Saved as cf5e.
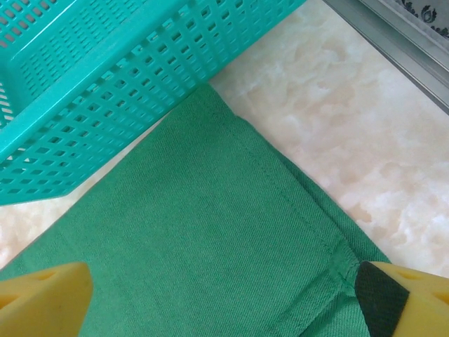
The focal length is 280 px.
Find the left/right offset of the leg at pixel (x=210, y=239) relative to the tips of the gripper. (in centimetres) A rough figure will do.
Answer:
Estimate: 1 cm to the left.
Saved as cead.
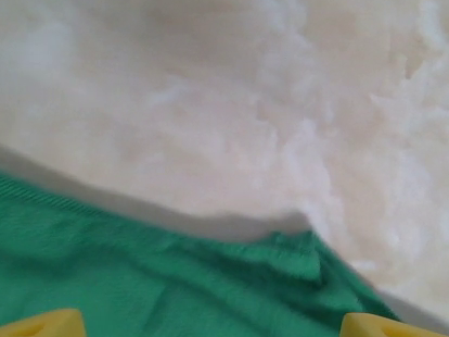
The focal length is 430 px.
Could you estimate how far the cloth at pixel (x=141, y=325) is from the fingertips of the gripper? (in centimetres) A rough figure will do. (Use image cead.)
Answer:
Something like 8 cm.
